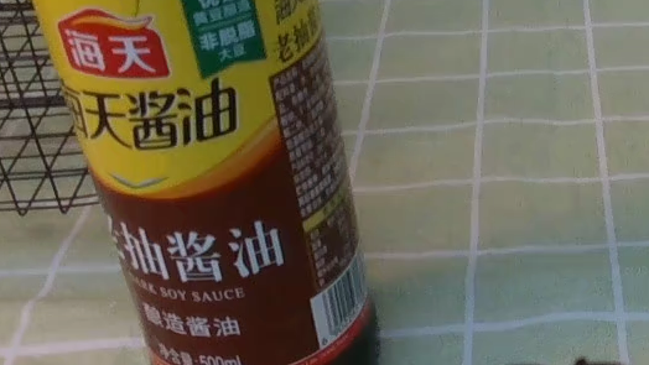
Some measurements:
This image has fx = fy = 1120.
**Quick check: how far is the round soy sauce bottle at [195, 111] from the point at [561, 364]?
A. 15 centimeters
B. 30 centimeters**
A. 15 centimeters

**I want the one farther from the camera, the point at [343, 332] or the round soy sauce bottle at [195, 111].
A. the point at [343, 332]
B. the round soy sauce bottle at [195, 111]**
A. the point at [343, 332]

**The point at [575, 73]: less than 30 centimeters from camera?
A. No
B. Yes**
A. No

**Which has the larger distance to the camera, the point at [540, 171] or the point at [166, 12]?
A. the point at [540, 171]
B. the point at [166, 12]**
A. the point at [540, 171]

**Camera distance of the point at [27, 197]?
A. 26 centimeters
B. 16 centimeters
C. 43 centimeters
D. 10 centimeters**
C. 43 centimeters

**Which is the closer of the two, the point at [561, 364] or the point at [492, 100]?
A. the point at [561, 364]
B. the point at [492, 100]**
A. the point at [561, 364]

